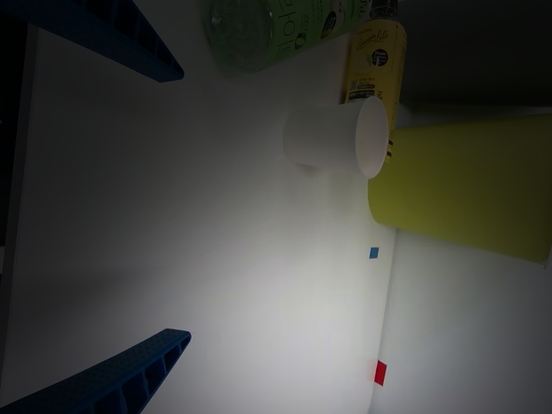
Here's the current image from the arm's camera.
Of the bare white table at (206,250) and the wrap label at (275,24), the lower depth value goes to the wrap label.
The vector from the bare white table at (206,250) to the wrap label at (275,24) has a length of 0.171m.
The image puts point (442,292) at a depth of 0.597m.
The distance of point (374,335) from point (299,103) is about 0.474m.
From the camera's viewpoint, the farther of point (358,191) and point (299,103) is point (358,191).
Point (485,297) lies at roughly 0.557m from the camera.
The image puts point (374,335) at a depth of 0.627m.
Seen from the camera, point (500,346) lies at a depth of 0.541m.
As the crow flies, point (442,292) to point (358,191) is 0.271m.
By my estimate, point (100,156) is 0.197m from the camera.
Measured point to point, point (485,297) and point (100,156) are 0.605m apart.
